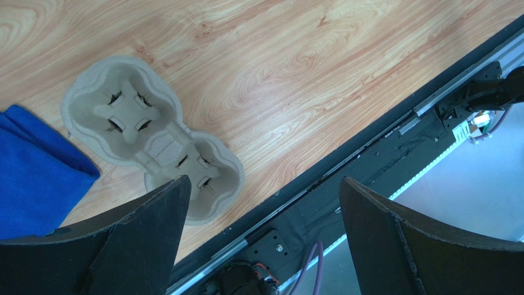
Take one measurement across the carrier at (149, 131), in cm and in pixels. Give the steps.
Actual span ≈ 21.4 cm
Endpoints: (77, 78), (236, 196)
Span in the image = sqrt((236 - 77)^2 + (196 - 78)^2) = 198 px
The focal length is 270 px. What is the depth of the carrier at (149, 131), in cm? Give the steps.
Distance from the camera = focal length * actual span / span in the image = 270 * 21.4 / 198 = 29.2 cm
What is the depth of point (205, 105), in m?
0.395
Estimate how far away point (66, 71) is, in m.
0.331
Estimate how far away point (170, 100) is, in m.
0.298
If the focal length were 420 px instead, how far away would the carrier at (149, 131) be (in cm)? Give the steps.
Distance from the camera = focal length * actual span / span in the image = 420 * 21.4 / 198 = 45.4 cm
